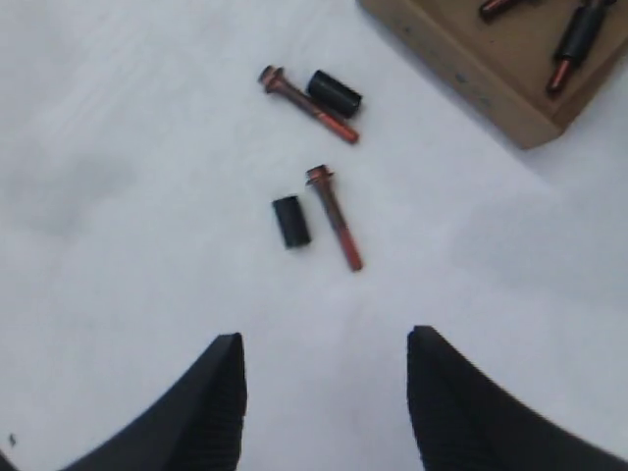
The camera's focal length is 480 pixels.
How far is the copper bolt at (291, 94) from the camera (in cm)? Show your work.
Real span ≈ 7.1 cm
Endpoints: (263, 70), (345, 140)
Span in the image = sqrt((345 - 263)^2 + (140 - 70)^2) = 108 px
Depth = focal length * real span / span in the image = 480 * 7.1 / 108 = 31.6 cm
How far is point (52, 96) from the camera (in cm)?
33.6
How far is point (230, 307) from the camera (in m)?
0.330
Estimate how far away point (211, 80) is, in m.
0.330
